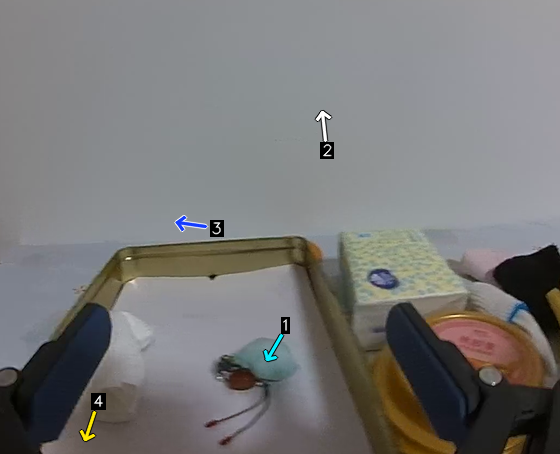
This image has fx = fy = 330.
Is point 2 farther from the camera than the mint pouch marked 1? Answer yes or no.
yes
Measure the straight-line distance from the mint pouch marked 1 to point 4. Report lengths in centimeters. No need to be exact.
about 13 cm
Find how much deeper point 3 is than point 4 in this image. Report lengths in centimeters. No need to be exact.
about 31 cm
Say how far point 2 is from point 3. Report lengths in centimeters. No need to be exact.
about 25 cm
